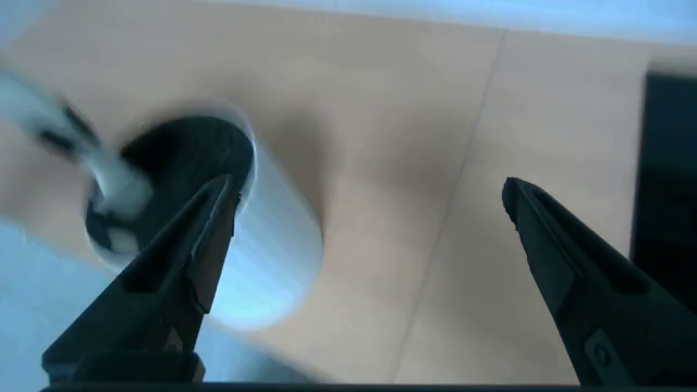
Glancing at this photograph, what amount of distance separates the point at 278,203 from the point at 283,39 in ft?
1.723

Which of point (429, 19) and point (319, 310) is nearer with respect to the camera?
point (319, 310)

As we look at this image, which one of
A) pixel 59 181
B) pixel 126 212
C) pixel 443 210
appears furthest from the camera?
pixel 59 181

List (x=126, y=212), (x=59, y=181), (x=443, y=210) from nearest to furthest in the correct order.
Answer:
(x=126, y=212)
(x=443, y=210)
(x=59, y=181)

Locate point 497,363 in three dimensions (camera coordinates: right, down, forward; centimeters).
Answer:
(15.4, 17.3, 36.1)

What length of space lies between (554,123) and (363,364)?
416mm

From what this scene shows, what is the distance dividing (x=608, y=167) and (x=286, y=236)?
16.31 inches

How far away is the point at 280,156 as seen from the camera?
0.564 m

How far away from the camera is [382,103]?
58.4 cm

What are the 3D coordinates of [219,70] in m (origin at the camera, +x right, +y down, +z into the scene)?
(-0.260, -0.254, 0.728)

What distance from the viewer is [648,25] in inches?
19.55

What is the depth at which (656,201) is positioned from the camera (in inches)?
16.33

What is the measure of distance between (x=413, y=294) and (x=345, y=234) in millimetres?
116

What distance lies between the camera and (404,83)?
1.965 ft

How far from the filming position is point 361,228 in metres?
0.473

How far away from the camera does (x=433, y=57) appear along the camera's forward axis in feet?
1.988

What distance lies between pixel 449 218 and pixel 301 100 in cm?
33.6

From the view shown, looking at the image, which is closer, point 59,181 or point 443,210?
point 443,210

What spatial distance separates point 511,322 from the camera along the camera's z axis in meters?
0.378

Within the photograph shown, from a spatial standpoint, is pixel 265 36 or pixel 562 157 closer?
pixel 562 157

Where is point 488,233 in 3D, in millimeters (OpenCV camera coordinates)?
(174, 48, 436)

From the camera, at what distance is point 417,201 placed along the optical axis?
0.477m

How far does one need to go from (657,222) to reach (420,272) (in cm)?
27.5
